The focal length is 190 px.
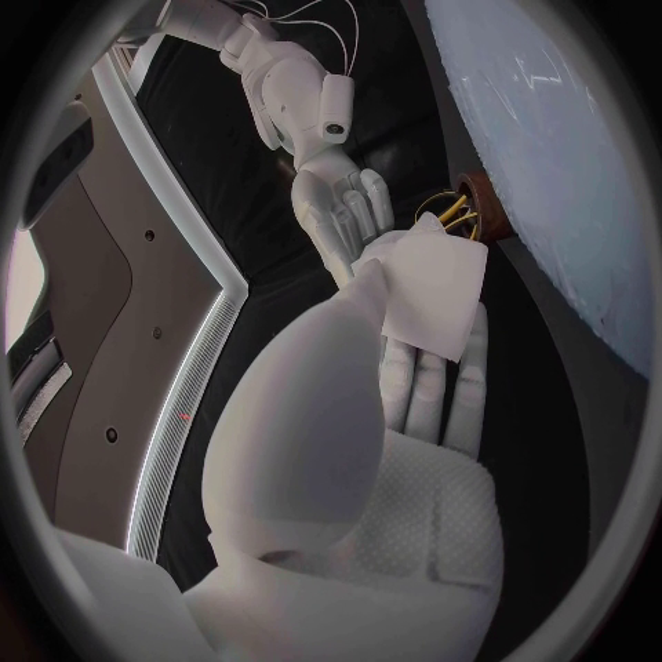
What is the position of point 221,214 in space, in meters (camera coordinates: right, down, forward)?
(-0.844, -0.708, 1.151)

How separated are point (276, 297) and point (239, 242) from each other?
0.514m

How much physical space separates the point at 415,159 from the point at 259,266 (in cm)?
128.1

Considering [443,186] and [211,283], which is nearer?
[443,186]

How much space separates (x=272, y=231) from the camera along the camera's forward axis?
121.8 centimetres

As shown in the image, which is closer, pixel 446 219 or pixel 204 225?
pixel 446 219

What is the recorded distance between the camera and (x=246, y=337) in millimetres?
1197

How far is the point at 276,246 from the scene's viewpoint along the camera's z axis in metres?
1.298

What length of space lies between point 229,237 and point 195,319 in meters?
0.579

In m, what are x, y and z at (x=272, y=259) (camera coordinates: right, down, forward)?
(-0.480, -0.452, 1.379)

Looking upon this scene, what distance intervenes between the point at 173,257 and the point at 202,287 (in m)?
0.283

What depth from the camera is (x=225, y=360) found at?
3.889ft

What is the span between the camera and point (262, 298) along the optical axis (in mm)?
1352

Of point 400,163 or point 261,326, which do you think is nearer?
point 400,163

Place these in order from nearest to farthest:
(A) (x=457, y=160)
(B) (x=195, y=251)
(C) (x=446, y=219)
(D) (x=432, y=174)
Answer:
(C) (x=446, y=219)
(A) (x=457, y=160)
(D) (x=432, y=174)
(B) (x=195, y=251)

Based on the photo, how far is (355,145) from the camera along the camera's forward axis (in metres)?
0.823

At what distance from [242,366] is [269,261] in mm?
707

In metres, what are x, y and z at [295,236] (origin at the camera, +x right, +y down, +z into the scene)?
(-0.265, -0.537, 1.232)

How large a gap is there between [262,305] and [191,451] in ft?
3.141

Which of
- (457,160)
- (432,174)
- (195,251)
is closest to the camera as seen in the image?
(457,160)

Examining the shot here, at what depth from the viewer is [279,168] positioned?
933 millimetres

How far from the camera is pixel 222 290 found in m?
1.309

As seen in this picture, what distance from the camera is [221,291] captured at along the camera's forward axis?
1.300 meters
